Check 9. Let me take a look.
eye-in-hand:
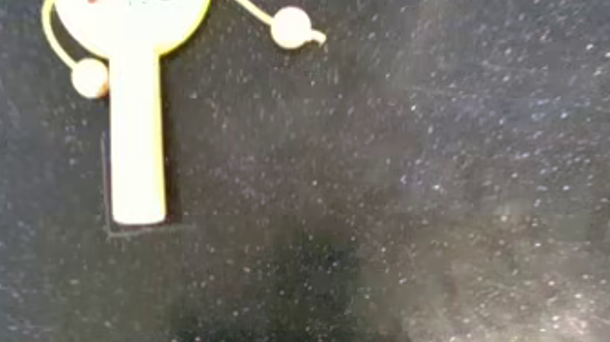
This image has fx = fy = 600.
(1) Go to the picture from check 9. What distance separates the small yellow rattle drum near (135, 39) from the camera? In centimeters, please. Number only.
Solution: 17.1
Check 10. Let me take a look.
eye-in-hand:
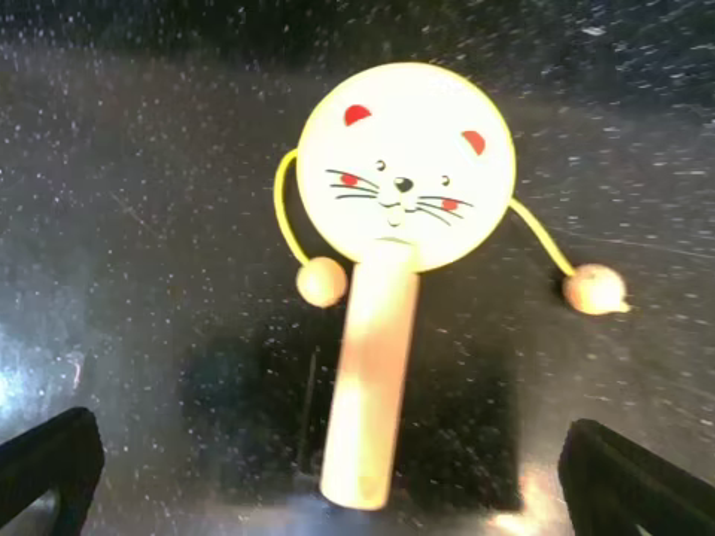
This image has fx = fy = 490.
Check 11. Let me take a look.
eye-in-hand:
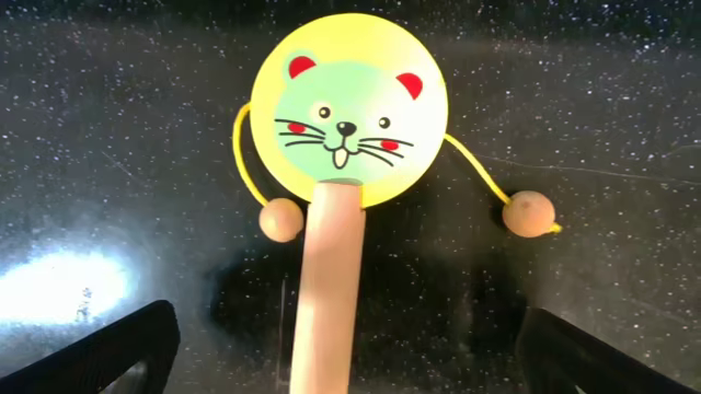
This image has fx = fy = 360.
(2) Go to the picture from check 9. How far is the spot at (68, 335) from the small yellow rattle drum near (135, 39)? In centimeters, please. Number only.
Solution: 9.1
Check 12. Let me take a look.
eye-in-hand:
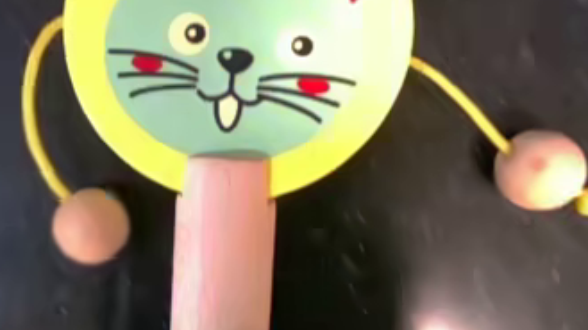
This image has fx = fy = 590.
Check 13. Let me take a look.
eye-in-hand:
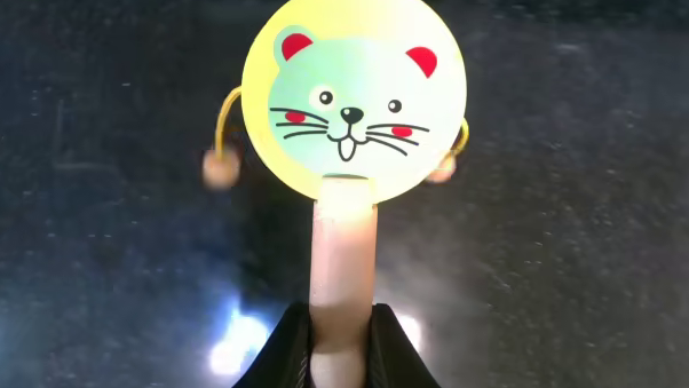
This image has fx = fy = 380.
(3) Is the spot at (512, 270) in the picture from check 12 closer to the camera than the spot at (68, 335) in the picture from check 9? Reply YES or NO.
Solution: YES
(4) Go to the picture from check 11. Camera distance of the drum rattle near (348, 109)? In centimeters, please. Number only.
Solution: 8.0
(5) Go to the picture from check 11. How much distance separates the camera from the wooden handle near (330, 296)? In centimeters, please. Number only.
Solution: 8.2
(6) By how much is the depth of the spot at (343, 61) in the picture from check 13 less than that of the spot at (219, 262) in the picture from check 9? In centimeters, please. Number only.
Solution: 10.4
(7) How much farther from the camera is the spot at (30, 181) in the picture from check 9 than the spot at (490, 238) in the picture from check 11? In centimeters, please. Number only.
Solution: 8.3
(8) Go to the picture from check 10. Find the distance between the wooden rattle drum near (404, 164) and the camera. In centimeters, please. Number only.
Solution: 10.5
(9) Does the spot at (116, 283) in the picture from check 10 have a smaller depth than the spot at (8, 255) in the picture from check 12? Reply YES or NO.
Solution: NO
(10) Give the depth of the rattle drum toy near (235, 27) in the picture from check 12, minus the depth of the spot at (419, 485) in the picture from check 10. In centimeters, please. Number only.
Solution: -4.7
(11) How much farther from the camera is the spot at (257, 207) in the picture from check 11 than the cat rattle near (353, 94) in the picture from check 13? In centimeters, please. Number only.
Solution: 3.0
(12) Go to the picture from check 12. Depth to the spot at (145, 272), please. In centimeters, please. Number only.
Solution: 9.4
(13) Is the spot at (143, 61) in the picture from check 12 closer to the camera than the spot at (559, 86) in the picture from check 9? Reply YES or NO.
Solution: YES
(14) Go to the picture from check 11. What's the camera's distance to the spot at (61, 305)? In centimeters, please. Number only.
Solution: 10.8
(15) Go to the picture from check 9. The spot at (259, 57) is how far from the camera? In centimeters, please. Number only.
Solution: 18.8
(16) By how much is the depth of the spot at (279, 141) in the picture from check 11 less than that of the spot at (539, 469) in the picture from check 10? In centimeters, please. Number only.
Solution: 4.0
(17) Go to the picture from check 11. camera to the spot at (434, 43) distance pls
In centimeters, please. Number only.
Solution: 9.6
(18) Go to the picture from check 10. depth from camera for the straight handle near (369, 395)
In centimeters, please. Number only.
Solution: 10.2
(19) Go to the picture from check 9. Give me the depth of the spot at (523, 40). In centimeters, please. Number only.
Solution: 18.8
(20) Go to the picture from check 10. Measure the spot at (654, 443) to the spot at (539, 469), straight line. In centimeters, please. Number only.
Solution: 2.9
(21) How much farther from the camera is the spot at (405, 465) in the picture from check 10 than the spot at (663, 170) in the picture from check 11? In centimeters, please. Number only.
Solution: 2.7
